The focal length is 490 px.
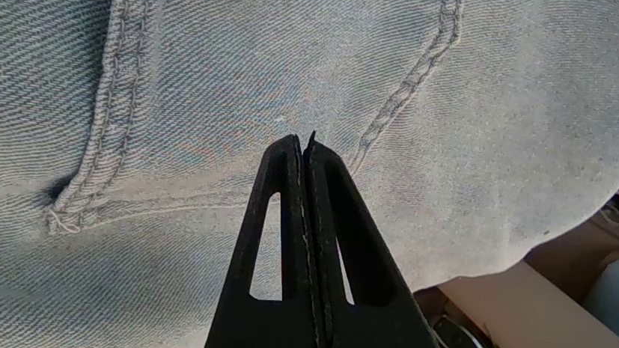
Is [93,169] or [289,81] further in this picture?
[289,81]

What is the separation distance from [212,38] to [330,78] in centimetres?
4.9

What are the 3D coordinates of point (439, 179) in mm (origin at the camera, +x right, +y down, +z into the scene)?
(57, 2, 226)

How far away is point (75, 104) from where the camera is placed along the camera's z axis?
0.335ft

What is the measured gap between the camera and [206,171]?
0.140 metres

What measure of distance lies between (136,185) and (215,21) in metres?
0.047

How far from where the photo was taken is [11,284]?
4.84 inches

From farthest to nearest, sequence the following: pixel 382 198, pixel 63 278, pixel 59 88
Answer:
pixel 382 198 > pixel 63 278 > pixel 59 88

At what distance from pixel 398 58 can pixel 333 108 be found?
30 mm

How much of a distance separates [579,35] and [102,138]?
0.192 metres

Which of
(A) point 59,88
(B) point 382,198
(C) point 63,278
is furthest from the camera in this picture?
(B) point 382,198

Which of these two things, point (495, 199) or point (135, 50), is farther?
point (495, 199)

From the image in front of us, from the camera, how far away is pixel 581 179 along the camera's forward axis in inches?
10.03

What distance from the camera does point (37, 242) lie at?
5.01 inches

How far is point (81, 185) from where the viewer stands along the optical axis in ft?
0.382

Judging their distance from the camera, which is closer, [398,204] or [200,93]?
[200,93]

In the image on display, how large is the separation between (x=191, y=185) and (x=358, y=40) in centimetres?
7.1

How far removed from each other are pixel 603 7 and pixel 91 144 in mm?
199

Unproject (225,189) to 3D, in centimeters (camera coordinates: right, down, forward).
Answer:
(-2.8, 0.5, 16.0)

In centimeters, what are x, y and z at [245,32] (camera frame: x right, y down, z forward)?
(-1.7, -3.8, 12.9)

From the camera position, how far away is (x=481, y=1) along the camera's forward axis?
0.185 metres

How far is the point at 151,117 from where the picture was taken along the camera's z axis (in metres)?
0.115

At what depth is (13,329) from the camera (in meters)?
0.124
